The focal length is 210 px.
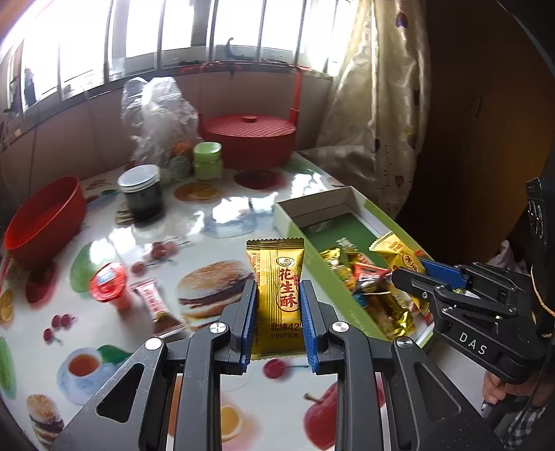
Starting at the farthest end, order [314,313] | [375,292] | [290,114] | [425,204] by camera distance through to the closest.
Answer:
[425,204]
[290,114]
[375,292]
[314,313]

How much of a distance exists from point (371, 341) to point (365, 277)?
0.137 m

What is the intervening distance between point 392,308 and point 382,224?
0.478 ft

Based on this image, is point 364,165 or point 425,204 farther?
point 425,204

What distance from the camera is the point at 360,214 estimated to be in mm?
337

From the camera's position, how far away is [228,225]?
29.6 cm

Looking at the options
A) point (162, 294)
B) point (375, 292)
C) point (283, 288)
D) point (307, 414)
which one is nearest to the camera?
point (283, 288)

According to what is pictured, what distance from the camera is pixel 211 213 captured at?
0.312 meters

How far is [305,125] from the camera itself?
0.685 m

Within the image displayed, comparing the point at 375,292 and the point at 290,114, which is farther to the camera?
the point at 290,114

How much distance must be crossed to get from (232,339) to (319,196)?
27.2 centimetres

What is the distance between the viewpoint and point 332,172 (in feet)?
2.119

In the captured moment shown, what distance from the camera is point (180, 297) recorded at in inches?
8.15

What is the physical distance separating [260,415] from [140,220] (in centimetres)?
30.5

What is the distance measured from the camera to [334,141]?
69.3 centimetres

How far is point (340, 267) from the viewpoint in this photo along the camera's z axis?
8.92 inches

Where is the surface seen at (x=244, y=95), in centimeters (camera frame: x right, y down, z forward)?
(-9.0, -38.6, 50.6)

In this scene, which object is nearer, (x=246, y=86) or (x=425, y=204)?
(x=246, y=86)

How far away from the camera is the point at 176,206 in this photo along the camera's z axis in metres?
0.317

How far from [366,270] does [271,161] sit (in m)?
0.304

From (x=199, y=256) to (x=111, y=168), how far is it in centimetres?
42.4

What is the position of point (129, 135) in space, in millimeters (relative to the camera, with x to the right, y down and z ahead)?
(-306, -204, 332)

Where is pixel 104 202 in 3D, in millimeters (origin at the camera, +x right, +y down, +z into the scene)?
(-328, -59, 308)
